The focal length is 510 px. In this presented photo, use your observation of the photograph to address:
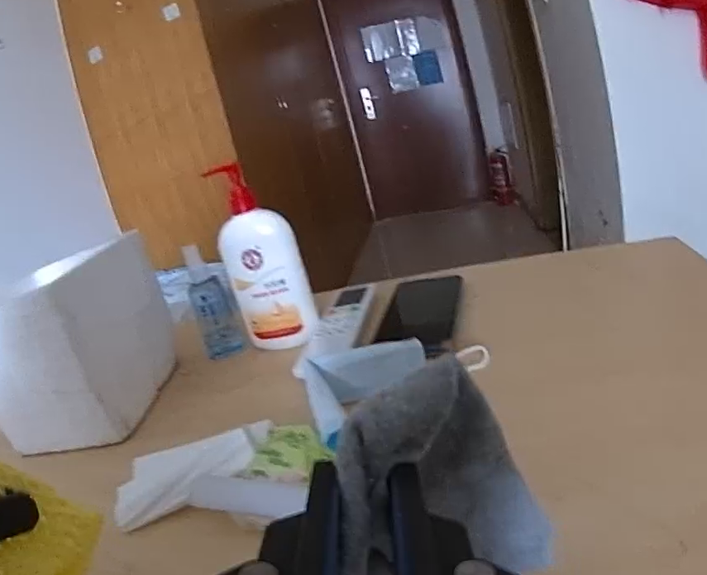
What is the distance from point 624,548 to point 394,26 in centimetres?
417.6

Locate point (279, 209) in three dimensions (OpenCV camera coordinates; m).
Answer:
(-0.308, -0.325, 2.080)

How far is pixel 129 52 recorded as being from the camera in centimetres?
163.1

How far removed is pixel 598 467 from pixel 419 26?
410.0cm

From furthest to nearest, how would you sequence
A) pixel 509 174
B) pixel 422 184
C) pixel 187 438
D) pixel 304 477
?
1. pixel 422 184
2. pixel 509 174
3. pixel 187 438
4. pixel 304 477

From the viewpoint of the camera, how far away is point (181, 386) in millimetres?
509

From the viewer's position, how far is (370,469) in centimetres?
10.6

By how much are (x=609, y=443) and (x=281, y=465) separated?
20.7 cm

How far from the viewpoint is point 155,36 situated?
1.603 metres

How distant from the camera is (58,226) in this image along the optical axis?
155.2 centimetres

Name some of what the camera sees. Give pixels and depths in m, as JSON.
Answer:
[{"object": "grey sock", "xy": [437, 454], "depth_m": 0.112}]

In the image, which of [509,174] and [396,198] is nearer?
[509,174]

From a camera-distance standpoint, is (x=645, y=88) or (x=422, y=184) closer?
(x=645, y=88)

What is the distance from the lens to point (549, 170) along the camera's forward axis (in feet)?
9.360

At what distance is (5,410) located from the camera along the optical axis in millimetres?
422

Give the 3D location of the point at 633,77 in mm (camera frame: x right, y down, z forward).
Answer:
(873, -693, 1334)

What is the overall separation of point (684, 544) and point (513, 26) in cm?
300.7

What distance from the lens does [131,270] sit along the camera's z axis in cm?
49.8
